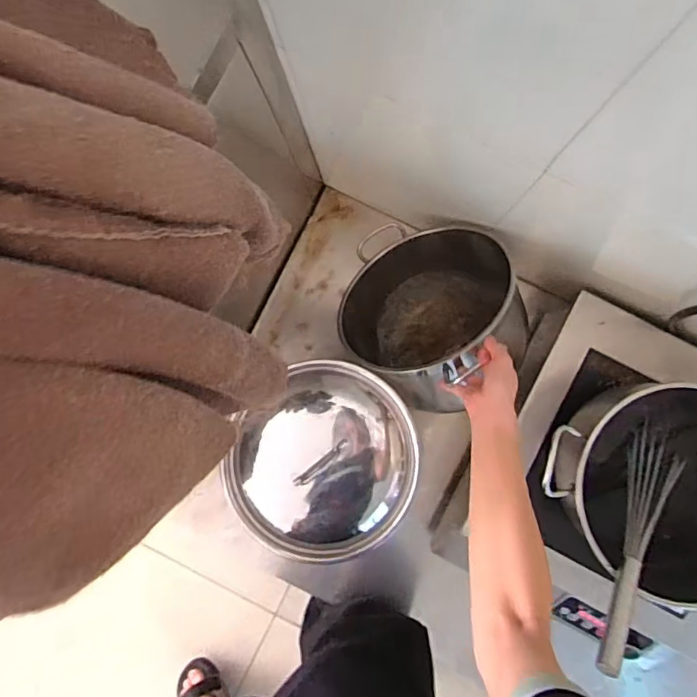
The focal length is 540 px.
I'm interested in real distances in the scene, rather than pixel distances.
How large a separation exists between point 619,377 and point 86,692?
4.219 feet

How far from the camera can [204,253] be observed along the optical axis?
0.244 meters

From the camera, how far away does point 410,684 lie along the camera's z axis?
78.0cm

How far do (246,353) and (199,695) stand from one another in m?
1.141

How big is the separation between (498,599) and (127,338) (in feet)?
1.326

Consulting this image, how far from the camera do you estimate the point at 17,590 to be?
0.190 metres

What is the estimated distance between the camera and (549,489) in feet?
2.175

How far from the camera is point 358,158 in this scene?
989 millimetres

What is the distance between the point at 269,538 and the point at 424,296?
0.440m

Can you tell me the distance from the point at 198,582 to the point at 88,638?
0.286 m

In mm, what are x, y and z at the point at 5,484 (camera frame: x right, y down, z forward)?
(-101, 39, 170)

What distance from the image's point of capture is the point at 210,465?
0.882 ft

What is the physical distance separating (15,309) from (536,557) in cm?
46.1

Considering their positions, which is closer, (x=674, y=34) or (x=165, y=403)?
(x=165, y=403)

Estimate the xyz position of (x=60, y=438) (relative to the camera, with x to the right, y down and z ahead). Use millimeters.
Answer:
(-94, 29, 186)

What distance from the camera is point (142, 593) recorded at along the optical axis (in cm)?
126.4

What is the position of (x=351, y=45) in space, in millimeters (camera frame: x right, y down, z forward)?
(5, -520, 889)

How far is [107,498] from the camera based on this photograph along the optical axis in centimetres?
21.5

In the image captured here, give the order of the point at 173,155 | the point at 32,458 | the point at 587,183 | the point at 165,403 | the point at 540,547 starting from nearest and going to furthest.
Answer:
1. the point at 32,458
2. the point at 173,155
3. the point at 165,403
4. the point at 540,547
5. the point at 587,183

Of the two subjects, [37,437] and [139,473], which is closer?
[37,437]

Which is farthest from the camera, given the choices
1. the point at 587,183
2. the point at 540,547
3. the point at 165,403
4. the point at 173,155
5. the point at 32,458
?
the point at 587,183

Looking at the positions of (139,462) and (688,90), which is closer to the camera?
(139,462)

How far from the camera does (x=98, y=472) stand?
0.206 m
